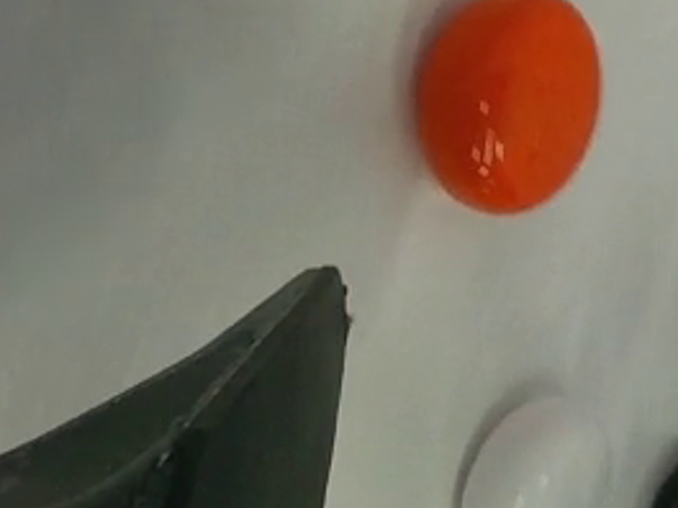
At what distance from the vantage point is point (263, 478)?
0.357 feet

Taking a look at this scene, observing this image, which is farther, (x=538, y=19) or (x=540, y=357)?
(x=540, y=357)

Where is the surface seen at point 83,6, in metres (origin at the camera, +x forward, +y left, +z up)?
(0.154, 0.037, 0.037)

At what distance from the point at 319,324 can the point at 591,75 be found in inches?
4.18

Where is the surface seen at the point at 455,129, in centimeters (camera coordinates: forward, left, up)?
(19.6, -2.3, 2.4)

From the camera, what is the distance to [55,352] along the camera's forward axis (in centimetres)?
16.9

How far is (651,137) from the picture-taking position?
274mm

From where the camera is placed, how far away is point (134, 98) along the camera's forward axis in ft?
0.540

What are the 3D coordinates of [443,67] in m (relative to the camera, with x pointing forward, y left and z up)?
(0.195, -0.020, 0.037)

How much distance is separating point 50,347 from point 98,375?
0.011 meters

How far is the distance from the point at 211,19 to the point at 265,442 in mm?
85

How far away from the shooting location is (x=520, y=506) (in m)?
0.257

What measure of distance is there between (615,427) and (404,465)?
0.094 m

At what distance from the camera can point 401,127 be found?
0.675 feet

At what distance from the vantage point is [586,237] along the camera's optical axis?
0.264 meters

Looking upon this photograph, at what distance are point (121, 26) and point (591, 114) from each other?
0.342ft

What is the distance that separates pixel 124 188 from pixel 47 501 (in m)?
0.095

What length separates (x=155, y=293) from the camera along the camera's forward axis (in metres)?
0.178

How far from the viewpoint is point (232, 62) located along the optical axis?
0.571 feet
